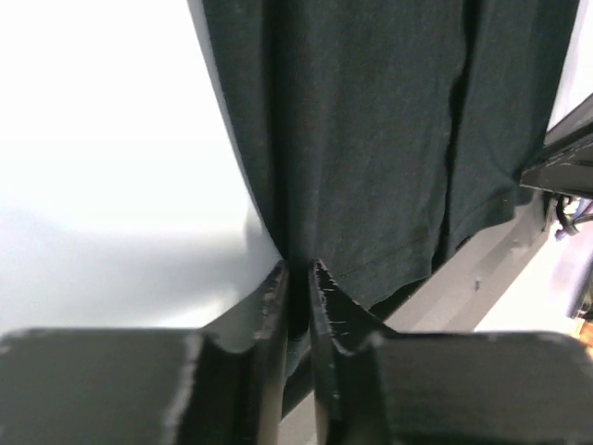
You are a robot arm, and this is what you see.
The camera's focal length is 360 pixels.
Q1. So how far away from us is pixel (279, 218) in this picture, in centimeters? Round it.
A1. 14cm

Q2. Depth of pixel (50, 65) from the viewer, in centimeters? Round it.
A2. 8cm

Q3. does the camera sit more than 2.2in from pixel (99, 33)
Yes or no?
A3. Yes

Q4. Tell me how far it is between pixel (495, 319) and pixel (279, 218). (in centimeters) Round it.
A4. 34cm

